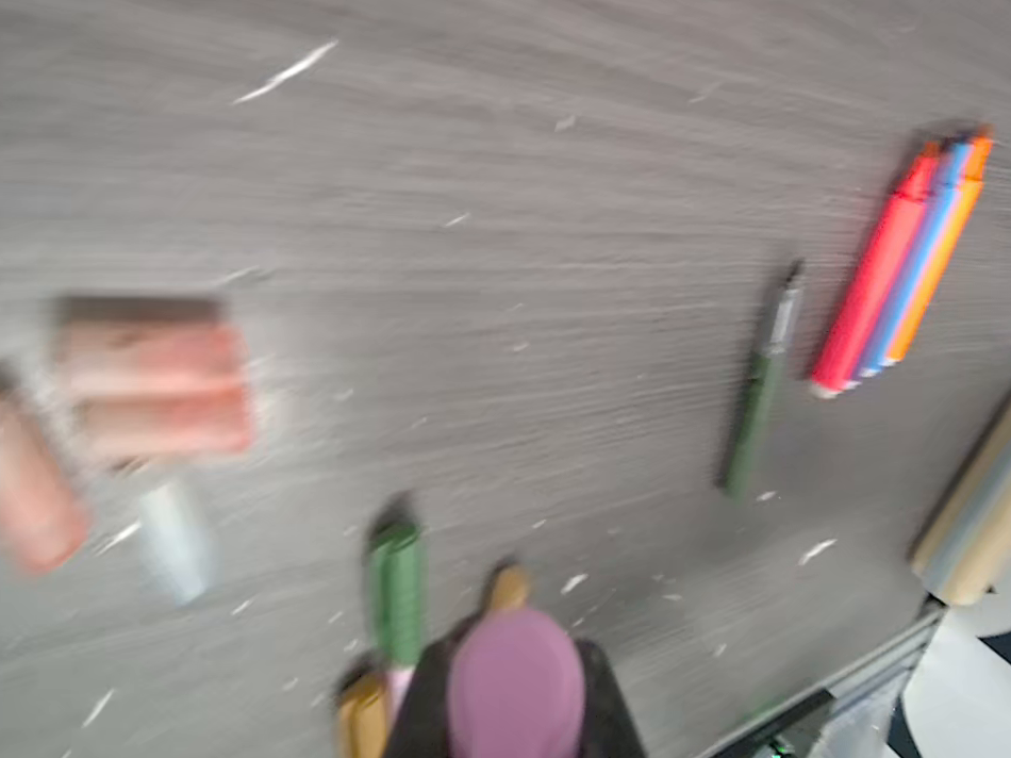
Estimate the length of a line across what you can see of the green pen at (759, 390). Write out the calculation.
Actual span ≈ 11.5 cm
Endpoints: (730, 496), (795, 262)
Apparent span = √((795 - 730)² + (496 - 262)²) = 243 px
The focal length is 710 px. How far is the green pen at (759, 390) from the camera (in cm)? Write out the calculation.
Depth = focal length · actual span / apparent span = 710 · 11.5 / 243 = 33.6 cm
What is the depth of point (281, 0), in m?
0.16
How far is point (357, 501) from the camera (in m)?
0.23
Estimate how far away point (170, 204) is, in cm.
16.0
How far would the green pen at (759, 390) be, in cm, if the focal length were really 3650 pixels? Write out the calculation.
Depth = focal length · actual span / apparent span = 3650 · 11.5 / 243 = 172.7 cm
